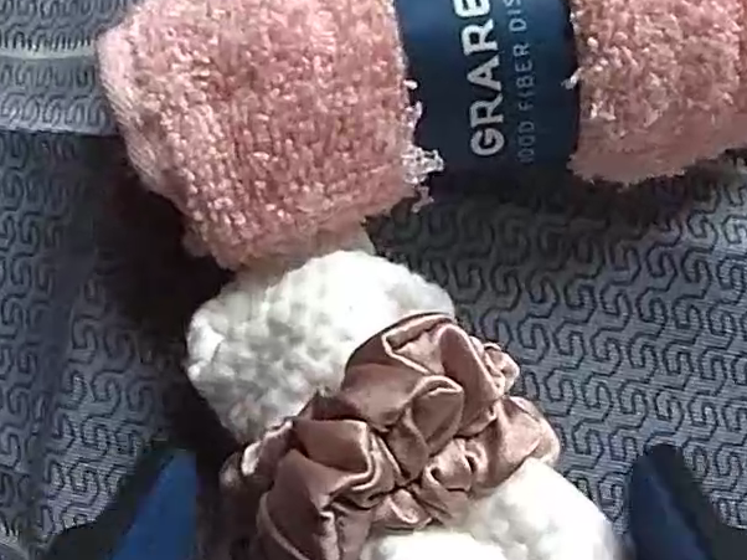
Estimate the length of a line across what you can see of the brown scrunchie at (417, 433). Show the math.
True size ≈ 2.4 cm
Edge pixels: (333, 391), (427, 524)
Apparent size = √((427 - 333)² + (524 - 391)²) = 163 px
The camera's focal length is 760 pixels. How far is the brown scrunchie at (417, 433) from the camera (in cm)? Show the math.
Depth = focal length × true size / apparent size = 760 × 2.4 / 163 = 11.2 cm
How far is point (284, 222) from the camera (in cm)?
12.1
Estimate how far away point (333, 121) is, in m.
0.114
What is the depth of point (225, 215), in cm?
11.9
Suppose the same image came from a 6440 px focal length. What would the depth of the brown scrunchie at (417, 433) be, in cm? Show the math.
Depth = focal length × true size / apparent size = 6440 × 2.4 / 163 = 94.8 cm
